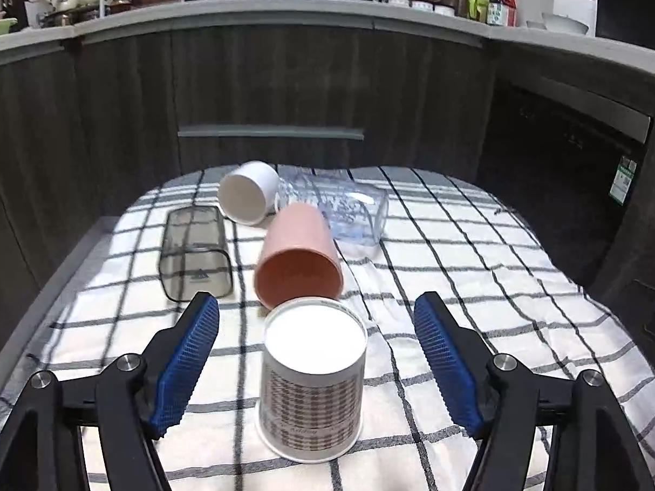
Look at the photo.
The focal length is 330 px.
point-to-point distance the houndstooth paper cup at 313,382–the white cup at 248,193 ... 29 centimetres.
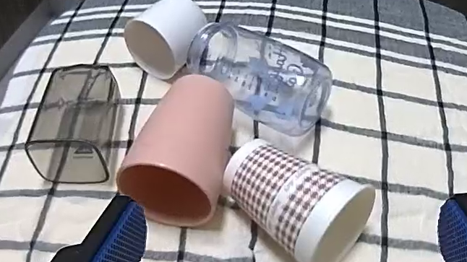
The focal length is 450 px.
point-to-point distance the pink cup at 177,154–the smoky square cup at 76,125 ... 11 centimetres.
